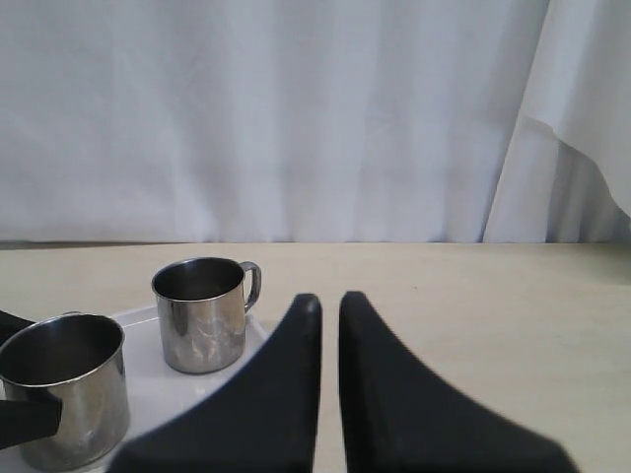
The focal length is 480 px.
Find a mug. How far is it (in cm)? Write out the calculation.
Location: (202, 309)
Edge pixels: (202, 257), (221, 368)
Apparent size = sqrt((221 - 202)^2 + (368 - 257)^2) = 113 px
True size ≈ 10.6 cm
Depth = focal length * true size / apparent size = 480 * 10.6 / 113 = 45.0 cm
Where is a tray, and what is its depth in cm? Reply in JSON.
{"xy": [161, 393], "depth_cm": 41.9}
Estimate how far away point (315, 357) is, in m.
0.086
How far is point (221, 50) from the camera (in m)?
0.609
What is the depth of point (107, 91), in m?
0.613
